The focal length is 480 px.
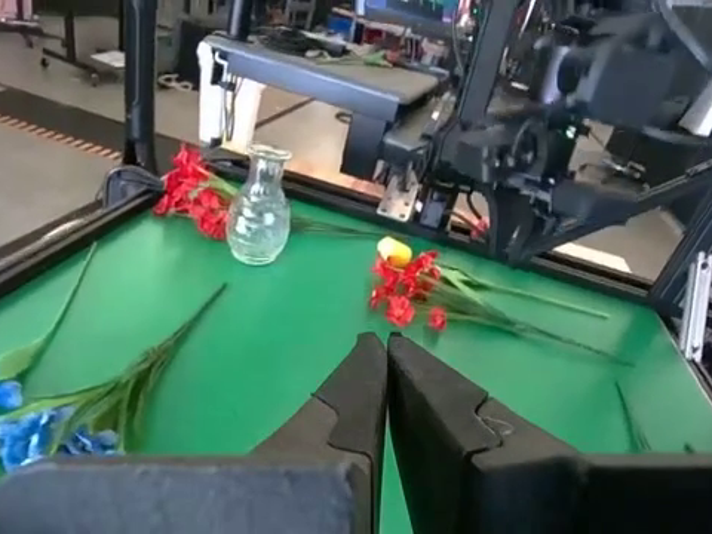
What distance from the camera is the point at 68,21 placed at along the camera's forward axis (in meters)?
4.14

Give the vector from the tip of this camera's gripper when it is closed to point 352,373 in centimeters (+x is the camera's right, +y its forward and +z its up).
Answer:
(-0.8, -2.6, 0.2)

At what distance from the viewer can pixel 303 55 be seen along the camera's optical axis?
105.6cm

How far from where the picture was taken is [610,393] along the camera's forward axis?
1.714 ft

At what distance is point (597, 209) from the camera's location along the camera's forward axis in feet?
1.29

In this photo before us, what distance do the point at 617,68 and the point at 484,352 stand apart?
0.31 m

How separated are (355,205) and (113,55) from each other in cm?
449.9

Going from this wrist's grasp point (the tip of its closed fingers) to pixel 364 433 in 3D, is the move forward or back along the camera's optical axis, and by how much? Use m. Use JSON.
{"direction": "back", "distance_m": 0.047}

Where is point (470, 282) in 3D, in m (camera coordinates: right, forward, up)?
(0.155, 0.654, -0.021)

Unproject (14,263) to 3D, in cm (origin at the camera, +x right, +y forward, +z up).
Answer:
(-32.7, 44.7, 0.4)

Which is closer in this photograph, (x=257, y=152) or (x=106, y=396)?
(x=106, y=396)

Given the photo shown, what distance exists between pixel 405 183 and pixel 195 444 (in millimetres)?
641

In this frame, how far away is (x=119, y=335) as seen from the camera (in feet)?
1.38

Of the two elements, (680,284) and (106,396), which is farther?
(680,284)

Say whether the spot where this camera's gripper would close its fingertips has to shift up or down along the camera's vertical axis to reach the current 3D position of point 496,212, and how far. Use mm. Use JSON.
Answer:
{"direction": "up", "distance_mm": 73}

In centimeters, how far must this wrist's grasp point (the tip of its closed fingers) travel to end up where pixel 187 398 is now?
31.9

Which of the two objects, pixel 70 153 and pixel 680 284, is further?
pixel 70 153

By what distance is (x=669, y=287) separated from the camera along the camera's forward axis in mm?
706

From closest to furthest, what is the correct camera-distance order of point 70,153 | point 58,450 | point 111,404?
1. point 58,450
2. point 111,404
3. point 70,153

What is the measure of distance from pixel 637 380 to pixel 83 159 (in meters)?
2.95

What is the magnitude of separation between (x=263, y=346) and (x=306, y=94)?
713 millimetres

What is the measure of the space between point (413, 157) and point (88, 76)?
162.38 inches

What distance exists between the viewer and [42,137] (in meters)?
2.82

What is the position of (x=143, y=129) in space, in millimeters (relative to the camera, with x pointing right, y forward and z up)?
(-1113, 2477, 716)

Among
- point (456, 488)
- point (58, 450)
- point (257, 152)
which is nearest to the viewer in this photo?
point (456, 488)

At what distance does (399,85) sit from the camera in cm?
105.7

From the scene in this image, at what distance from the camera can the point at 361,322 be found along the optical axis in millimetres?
523
